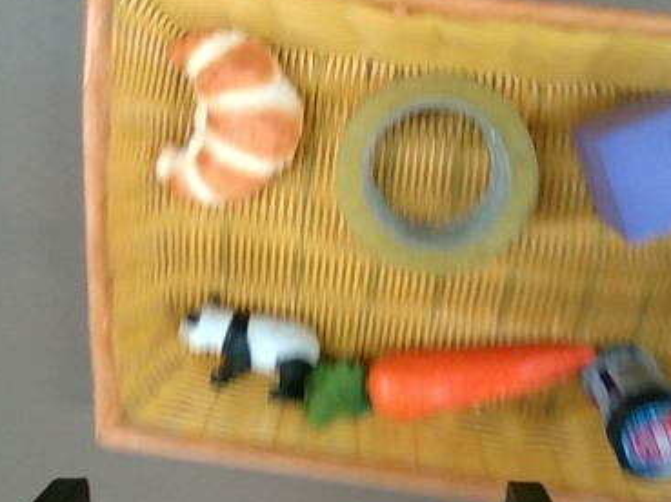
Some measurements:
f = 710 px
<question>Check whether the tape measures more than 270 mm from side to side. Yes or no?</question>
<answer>no</answer>
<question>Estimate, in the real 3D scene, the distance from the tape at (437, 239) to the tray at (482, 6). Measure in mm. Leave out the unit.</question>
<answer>130</answer>
